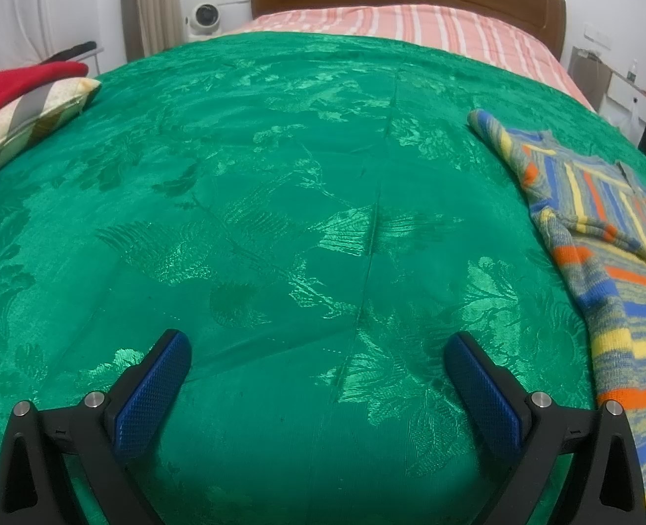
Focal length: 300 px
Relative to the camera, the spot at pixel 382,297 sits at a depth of 13.2cm.
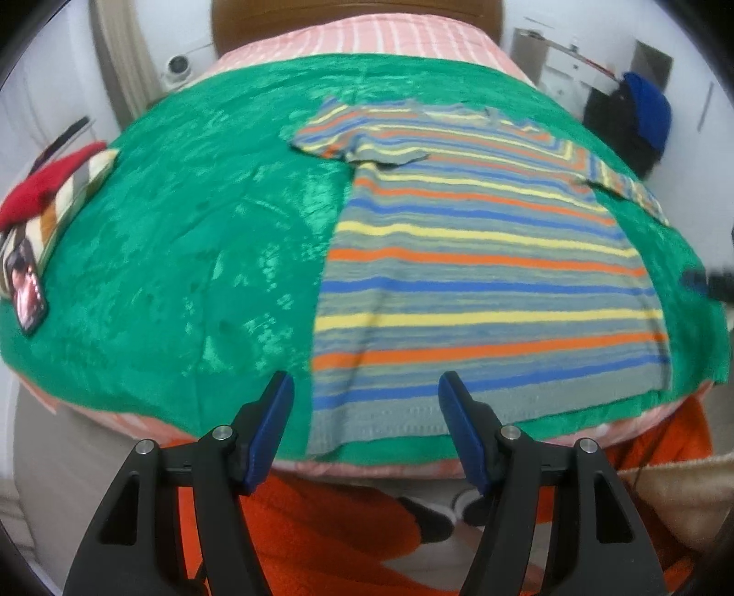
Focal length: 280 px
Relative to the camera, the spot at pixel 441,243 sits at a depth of 21.4cm.
